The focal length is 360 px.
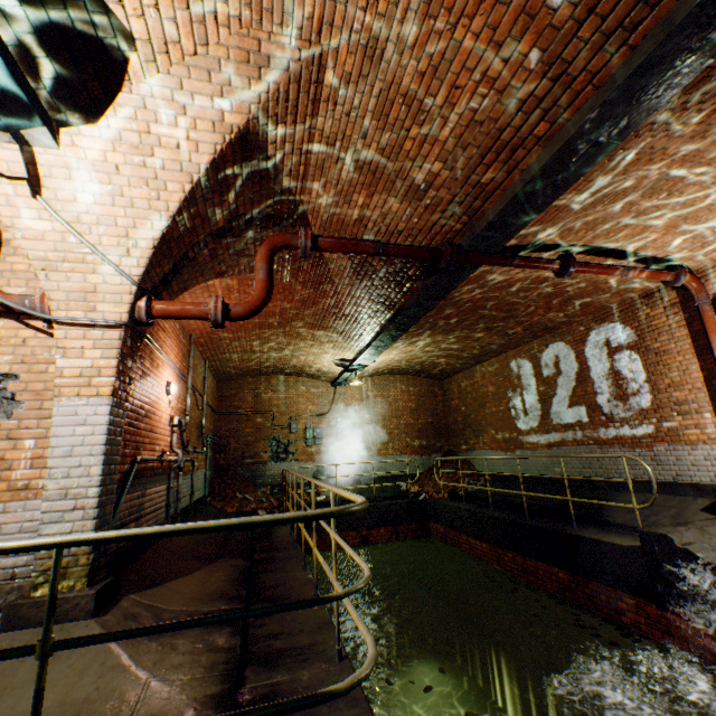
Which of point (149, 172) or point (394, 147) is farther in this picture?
point (394, 147)

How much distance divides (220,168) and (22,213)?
1814mm

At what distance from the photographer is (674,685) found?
4828 millimetres

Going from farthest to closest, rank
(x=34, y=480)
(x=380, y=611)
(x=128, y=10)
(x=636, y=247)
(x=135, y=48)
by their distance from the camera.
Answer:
1. (x=380, y=611)
2. (x=636, y=247)
3. (x=34, y=480)
4. (x=135, y=48)
5. (x=128, y=10)

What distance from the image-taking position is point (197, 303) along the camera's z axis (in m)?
3.95

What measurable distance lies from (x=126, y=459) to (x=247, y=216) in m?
3.38

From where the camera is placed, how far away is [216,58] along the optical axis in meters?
2.87

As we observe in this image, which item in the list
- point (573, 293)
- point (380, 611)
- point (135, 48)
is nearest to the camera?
point (135, 48)

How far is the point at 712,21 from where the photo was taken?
8.06 ft

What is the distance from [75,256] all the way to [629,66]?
16.6 feet

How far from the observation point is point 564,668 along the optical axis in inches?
259

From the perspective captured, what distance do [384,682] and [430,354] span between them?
31.7 ft

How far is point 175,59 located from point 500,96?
2.75 m

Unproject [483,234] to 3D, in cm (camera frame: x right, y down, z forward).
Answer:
(167, -164, 476)

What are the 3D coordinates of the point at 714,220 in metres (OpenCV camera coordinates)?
(5.44, -2.09, 5.46)

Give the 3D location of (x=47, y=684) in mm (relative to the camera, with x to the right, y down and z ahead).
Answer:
(-2126, 2233, 2451)

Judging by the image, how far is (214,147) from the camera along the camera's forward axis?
131 inches

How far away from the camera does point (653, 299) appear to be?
23.8 ft

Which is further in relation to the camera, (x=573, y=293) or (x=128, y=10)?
(x=573, y=293)

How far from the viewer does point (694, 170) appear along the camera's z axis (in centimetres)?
452

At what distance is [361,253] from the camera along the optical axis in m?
4.73

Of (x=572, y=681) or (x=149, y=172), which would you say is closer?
(x=149, y=172)

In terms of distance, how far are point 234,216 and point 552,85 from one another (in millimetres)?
3458
